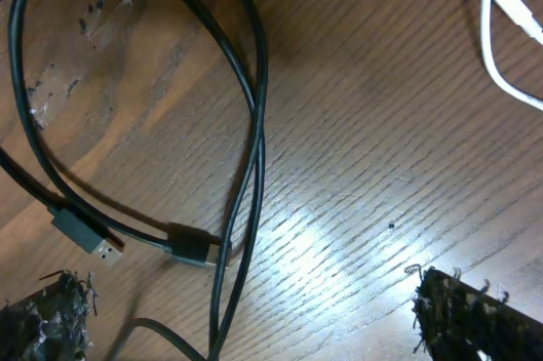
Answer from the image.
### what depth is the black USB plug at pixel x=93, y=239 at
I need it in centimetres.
About 17.7 centimetres

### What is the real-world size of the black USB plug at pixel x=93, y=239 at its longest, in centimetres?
About 4.3 centimetres

